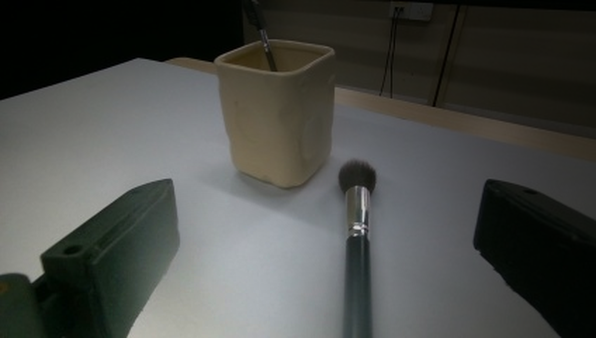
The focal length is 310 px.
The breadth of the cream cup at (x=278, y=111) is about 95 mm.
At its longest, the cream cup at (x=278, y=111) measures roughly 136 mm.
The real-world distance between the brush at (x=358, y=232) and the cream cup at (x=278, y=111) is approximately 105 mm.
